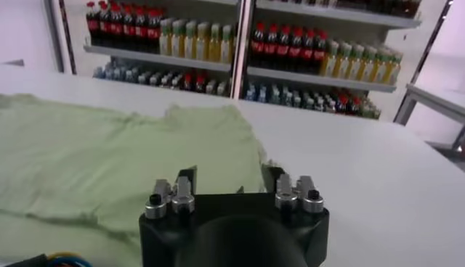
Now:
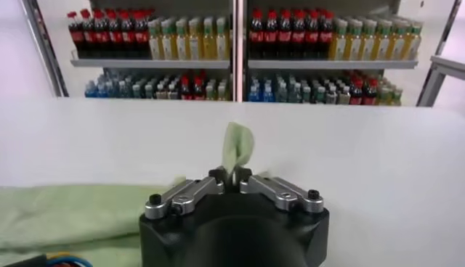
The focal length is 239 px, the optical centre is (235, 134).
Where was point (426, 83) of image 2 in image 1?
[401, 107]
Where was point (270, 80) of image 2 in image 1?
[265, 88]
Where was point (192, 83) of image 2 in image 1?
[194, 81]
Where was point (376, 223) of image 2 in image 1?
[321, 187]
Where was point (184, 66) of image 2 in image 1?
[188, 64]
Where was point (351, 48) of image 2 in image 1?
[340, 67]
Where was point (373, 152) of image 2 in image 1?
[332, 146]
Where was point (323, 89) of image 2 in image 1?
[312, 101]
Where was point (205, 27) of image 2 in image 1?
[212, 32]
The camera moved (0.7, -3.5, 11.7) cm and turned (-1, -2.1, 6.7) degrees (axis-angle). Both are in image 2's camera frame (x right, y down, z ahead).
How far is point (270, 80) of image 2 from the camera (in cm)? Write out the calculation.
Match in image 1: (265, 88)
Lens distortion: small
Without the rotation = (265, 88) rotated by (1, 2.1, -6.7) degrees = (268, 80)
Shift in x = 268 - 270 = -2 px, too small to triangulate
Estimated depth ≈ 143.7 cm
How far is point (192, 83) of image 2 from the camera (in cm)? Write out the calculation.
Match in image 1: (194, 81)
Lens distortion: small
Without the rotation = (194, 81) rotated by (1, 2.1, -6.7) degrees = (197, 82)
Shift in x = 197 - 192 = 5 px, too small to triangulate
Estimated depth ≈ 140.6 cm
